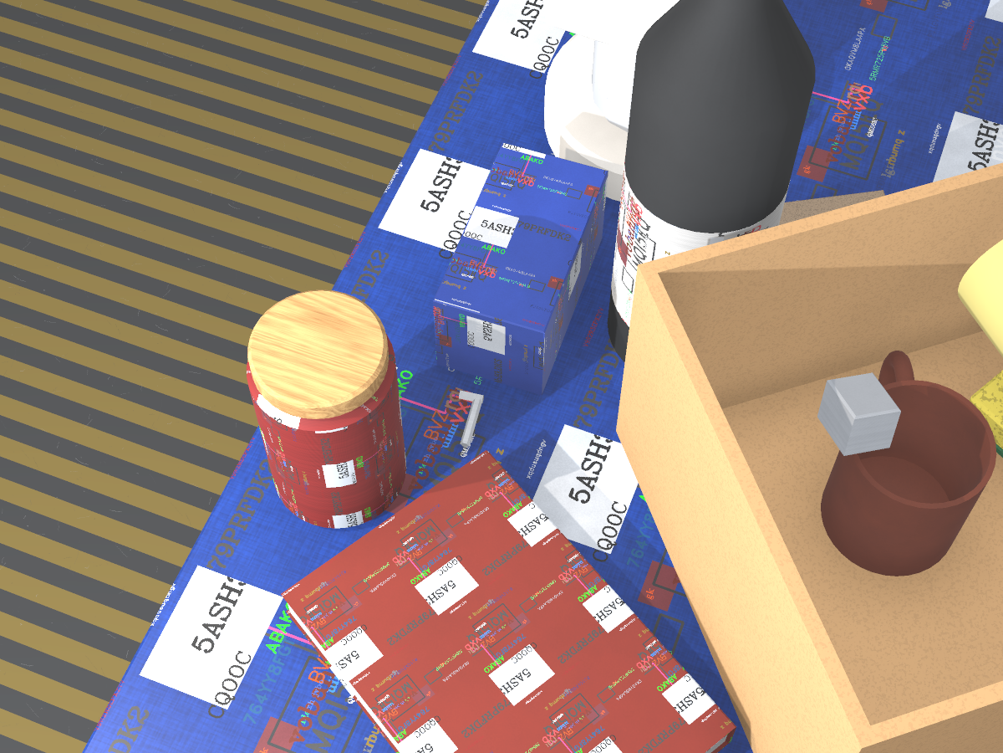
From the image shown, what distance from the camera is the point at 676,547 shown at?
0.873 m

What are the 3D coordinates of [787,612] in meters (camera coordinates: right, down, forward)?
(0.128, 0.105, 0.710)

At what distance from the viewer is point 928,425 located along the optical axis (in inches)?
34.66

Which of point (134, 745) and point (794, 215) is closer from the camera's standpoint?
point (134, 745)

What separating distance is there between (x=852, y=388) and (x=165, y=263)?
1.131m

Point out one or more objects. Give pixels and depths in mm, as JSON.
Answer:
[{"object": "mug", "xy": [913, 468], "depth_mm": 915}, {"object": "block", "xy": [858, 413], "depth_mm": 798}]

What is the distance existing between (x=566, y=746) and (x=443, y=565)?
0.394 ft

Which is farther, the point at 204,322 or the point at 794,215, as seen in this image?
the point at 204,322

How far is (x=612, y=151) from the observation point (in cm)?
100.0

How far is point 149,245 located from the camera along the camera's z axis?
1.800m

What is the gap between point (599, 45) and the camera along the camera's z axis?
3.195ft

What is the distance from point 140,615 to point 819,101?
0.869 meters

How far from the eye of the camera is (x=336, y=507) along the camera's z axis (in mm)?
874

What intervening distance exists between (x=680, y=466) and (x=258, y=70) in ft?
4.120

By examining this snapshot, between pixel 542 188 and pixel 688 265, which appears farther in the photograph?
pixel 542 188

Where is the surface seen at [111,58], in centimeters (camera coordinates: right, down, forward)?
(-47.9, -38.9, 194.5)

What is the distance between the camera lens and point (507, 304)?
898 mm

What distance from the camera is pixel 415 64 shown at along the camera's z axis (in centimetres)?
194.1
